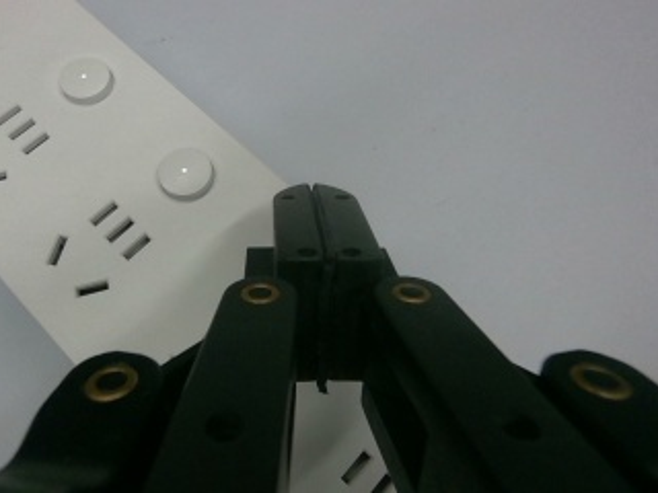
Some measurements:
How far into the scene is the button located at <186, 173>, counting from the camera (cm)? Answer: 11.6 centimetres.
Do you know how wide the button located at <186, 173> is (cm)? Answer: 1.3 centimetres.
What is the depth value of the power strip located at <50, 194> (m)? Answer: 0.116 metres.
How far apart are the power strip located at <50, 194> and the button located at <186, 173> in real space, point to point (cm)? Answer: 3.6 centimetres.
